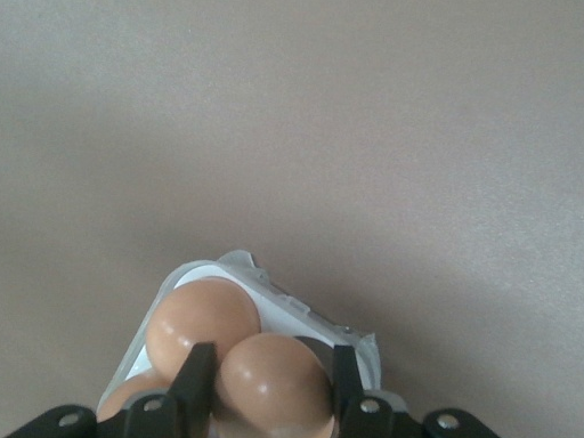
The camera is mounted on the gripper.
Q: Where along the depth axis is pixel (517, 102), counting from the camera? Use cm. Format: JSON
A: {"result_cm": 18.9}
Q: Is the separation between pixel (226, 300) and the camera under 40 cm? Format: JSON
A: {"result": true}
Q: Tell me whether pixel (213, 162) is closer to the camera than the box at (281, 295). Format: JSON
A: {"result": false}
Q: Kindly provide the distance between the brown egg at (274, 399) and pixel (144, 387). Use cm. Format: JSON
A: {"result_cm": 6.2}
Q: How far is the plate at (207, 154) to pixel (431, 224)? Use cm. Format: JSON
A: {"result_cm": null}
